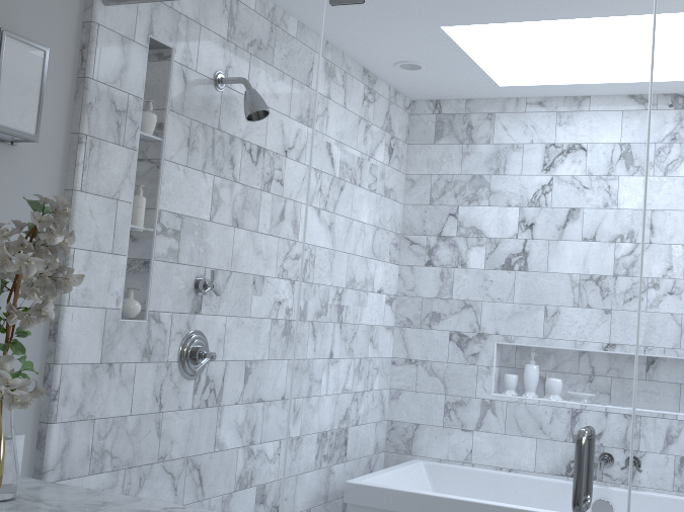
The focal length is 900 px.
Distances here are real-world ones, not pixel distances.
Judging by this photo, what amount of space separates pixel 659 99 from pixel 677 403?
2406 mm

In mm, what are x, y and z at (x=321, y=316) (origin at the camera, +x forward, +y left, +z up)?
(5997, 132, -400)

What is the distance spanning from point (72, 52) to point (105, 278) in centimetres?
314

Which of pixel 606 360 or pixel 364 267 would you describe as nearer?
pixel 606 360

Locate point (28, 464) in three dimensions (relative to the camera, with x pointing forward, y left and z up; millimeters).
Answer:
(2507, 849, -569)

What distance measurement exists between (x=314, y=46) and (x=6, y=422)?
17.1ft

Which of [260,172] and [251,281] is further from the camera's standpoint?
[260,172]

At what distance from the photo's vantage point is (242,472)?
17.0 ft

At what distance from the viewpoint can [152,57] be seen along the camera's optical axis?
21.4 feet

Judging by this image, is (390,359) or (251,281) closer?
(251,281)

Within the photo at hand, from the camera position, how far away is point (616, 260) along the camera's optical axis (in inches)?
246

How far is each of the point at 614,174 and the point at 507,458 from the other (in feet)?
7.53

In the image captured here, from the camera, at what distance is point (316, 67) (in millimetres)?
6867

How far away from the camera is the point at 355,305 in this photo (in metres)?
6.26

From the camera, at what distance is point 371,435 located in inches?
237

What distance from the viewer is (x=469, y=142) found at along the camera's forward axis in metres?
7.08

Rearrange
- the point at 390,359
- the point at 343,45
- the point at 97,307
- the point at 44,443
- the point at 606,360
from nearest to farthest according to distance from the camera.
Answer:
the point at 44,443 < the point at 97,307 < the point at 606,360 < the point at 390,359 < the point at 343,45

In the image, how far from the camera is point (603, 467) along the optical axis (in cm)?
543

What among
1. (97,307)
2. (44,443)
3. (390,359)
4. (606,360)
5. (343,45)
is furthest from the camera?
(343,45)

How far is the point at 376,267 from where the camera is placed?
6550mm

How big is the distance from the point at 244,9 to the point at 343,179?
4.92ft

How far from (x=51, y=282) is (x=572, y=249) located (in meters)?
4.84

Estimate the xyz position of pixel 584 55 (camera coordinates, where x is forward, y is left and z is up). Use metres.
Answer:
(6.93, -1.90, 1.58)
